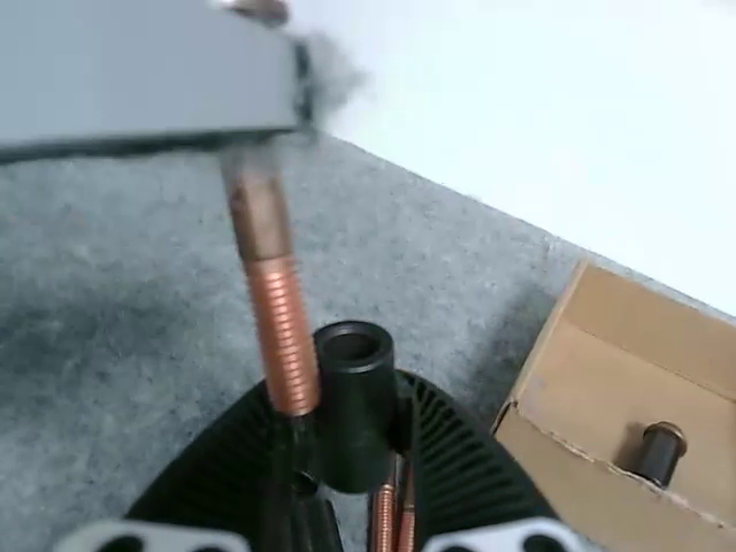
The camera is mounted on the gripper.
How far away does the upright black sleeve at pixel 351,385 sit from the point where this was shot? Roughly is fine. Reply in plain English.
0.11 m, roughly.

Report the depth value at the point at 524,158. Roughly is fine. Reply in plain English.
I'd estimate 0.46 m.

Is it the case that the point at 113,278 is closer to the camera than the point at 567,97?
Yes

